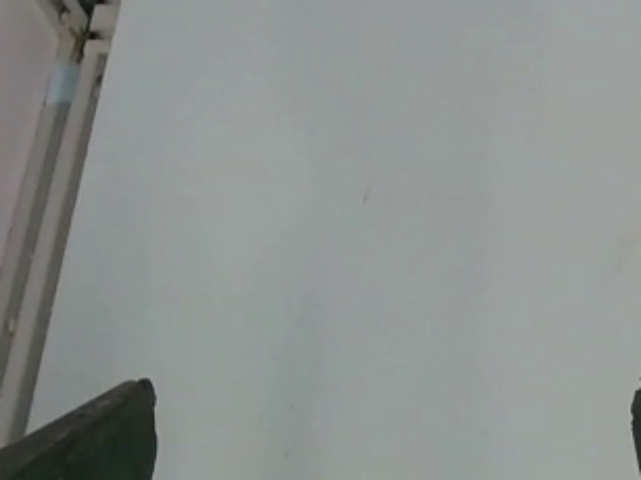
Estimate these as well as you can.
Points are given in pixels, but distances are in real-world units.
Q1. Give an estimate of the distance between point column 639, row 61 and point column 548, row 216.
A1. Measured point to point, point column 639, row 61 and point column 548, row 216 are 10.9 centimetres apart.

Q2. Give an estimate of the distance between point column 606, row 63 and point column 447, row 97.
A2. Measured point to point, point column 606, row 63 and point column 447, row 97 are 8.9 centimetres apart.

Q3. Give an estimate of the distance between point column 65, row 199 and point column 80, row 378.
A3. Measured point to point, point column 65, row 199 and point column 80, row 378 are 11.9 centimetres apart.

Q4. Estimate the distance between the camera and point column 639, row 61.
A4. Seen from the camera, point column 639, row 61 lies at a depth of 43.9 centimetres.

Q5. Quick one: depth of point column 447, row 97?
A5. In camera coordinates, point column 447, row 97 has a depth of 45.2 centimetres.

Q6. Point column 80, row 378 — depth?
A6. Looking through the camera, point column 80, row 378 is about 41.7 centimetres away.

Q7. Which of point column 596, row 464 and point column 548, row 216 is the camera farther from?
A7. Of point column 596, row 464 and point column 548, row 216, the more remote from the camera is point column 548, row 216.

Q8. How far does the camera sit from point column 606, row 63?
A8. From the lens, point column 606, row 63 is about 44.3 centimetres away.

